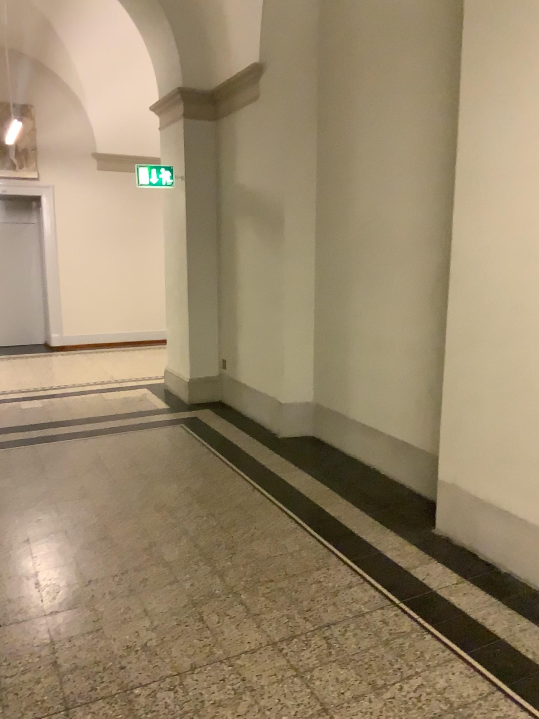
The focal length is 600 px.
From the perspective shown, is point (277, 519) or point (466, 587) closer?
point (466, 587)

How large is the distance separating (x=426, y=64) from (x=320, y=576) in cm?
295

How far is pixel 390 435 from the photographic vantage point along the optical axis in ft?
13.5

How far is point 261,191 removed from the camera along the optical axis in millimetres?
4805

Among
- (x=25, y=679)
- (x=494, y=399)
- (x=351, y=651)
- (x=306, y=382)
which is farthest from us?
(x=306, y=382)

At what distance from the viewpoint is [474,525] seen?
3.11 metres

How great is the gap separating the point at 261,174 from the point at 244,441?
2.16 m

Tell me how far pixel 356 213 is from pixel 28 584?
309 centimetres

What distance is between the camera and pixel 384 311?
4.07 metres

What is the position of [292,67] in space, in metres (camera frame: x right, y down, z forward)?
(0.18, -2.16, 4.54)

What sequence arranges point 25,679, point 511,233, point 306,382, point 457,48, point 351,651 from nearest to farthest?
point 25,679 → point 351,651 → point 511,233 → point 457,48 → point 306,382

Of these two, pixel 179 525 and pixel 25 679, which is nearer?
pixel 25 679

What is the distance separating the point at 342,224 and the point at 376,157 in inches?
23.1

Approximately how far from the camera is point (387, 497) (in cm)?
382

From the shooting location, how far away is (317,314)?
4.86 m

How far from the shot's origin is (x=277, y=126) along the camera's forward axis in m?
4.63

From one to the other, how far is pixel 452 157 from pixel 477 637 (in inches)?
93.0

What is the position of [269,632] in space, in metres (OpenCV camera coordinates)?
(0.00, 1.16, 2.47)

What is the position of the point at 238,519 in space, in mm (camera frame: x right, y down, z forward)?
(-174, 983, 3494)

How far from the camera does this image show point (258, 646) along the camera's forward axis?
2.39 meters

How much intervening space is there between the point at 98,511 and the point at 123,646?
4.23 feet

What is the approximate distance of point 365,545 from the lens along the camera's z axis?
3195 mm

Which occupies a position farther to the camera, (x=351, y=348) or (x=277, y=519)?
(x=351, y=348)
